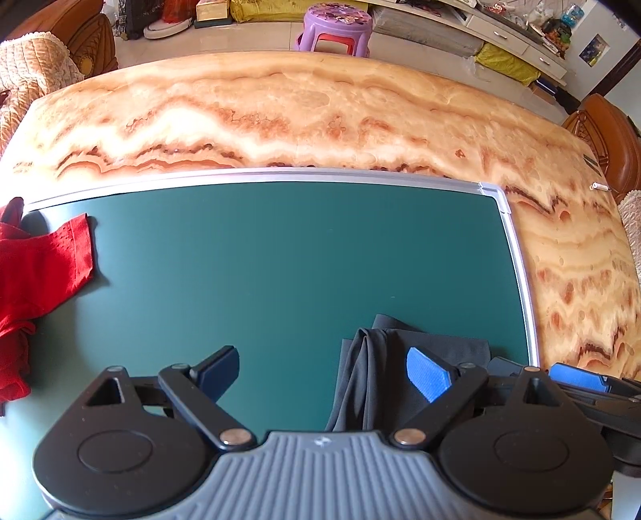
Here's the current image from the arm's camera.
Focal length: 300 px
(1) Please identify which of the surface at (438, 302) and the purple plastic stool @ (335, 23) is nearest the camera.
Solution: the surface at (438, 302)
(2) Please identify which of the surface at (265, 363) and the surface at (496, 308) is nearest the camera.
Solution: the surface at (265, 363)
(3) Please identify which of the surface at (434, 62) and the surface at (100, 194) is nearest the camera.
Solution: the surface at (100, 194)
